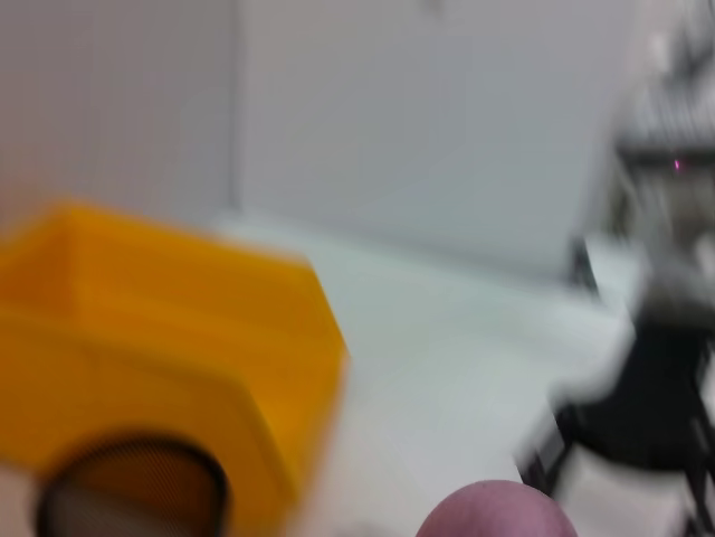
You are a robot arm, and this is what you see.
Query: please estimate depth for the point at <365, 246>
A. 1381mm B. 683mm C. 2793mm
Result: B
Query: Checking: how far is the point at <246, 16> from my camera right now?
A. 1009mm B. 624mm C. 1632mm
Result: B
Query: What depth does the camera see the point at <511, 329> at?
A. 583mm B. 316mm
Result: A
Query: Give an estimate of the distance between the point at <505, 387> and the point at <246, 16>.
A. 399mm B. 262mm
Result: A
